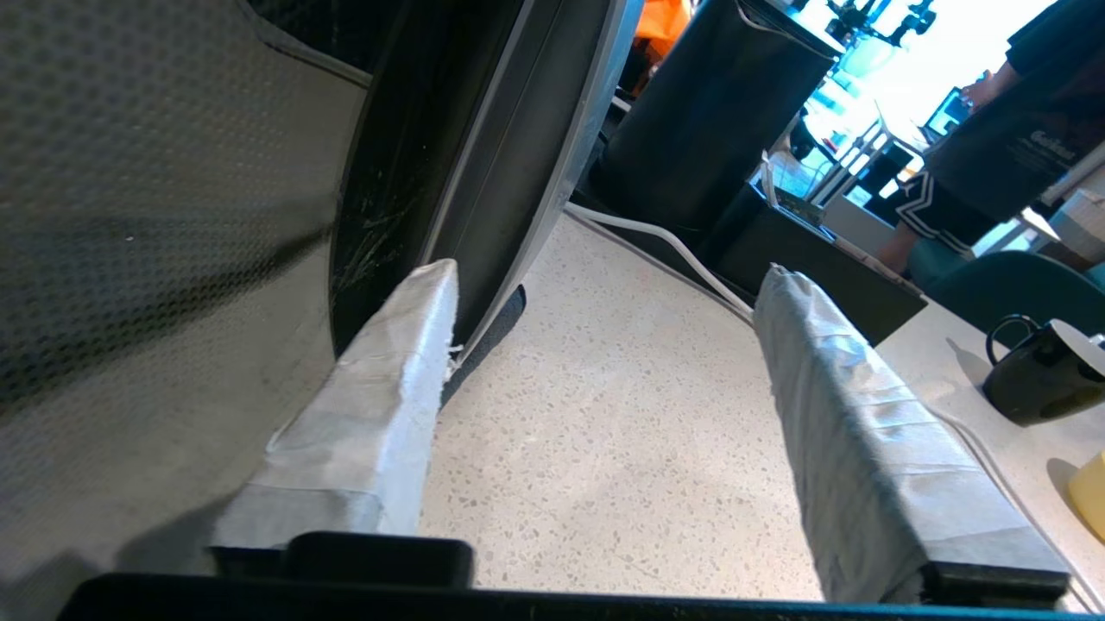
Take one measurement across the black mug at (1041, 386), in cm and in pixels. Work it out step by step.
Real size ≈ 10.3 cm
Endpoints: (1041, 326), (1041, 423)
Size in pixels = 423 - 326 = 97 px
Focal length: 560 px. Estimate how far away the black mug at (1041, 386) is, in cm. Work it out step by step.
Distance from the camera = focal length * real size / size in pixels = 560 * 10.3 / 97 = 59.5 cm
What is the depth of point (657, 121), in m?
0.485
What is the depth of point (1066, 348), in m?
0.546
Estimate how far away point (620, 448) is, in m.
0.344
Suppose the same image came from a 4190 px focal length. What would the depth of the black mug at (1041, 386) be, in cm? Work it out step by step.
Distance from the camera = focal length * real size / size in pixels = 4190 * 10.3 / 97 = 444.9 cm
